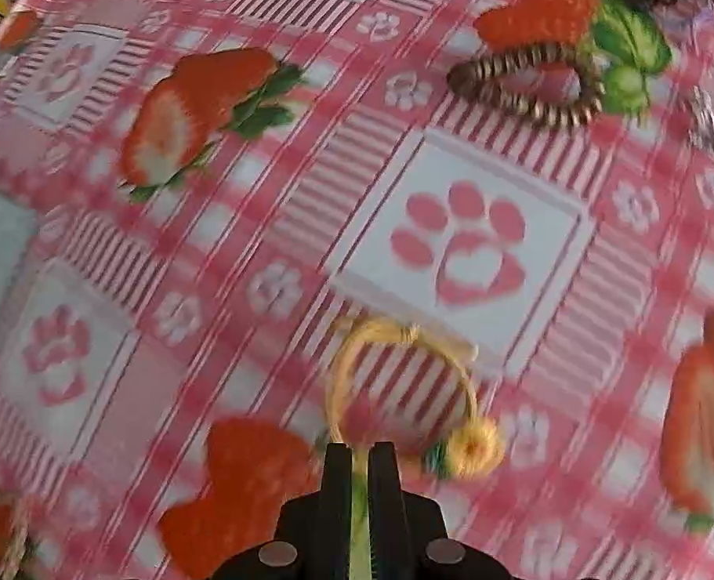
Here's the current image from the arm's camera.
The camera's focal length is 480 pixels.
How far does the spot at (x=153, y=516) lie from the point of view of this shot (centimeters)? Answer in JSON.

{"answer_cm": 16}

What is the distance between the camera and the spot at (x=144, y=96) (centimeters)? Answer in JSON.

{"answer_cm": 21}

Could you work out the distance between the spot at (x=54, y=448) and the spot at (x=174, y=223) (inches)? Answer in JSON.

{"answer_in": 4}

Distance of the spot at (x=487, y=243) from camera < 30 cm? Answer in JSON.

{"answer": true}

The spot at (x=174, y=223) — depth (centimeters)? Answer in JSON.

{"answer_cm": 18}

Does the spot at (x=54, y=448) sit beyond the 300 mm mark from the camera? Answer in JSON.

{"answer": false}

